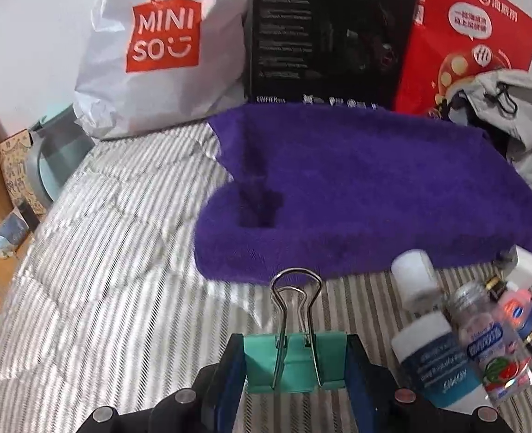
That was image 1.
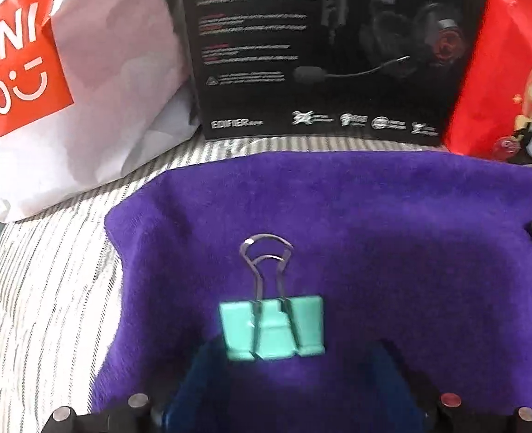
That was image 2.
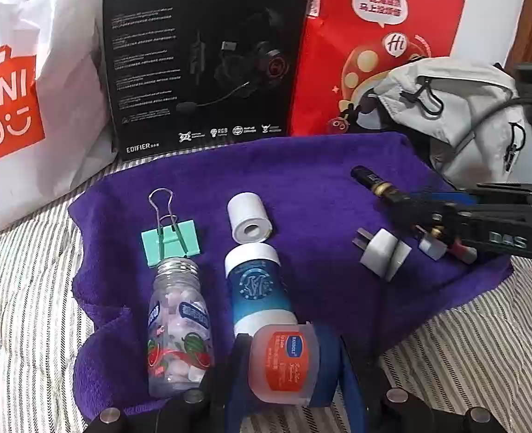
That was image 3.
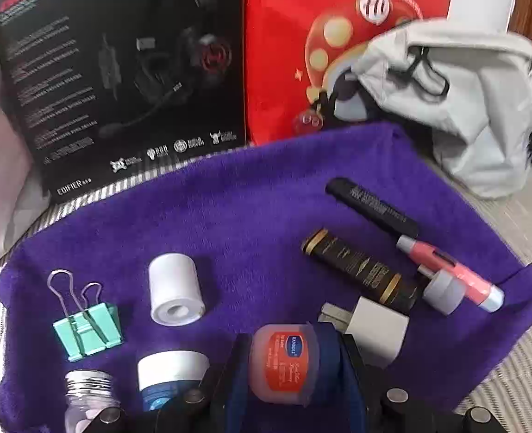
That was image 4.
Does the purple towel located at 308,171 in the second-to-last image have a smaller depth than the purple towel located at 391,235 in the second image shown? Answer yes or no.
no
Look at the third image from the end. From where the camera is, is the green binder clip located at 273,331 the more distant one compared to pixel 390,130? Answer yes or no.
no
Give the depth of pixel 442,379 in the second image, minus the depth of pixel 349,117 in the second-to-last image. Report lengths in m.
-0.24 m
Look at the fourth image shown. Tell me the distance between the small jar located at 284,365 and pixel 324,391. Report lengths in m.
0.02 m
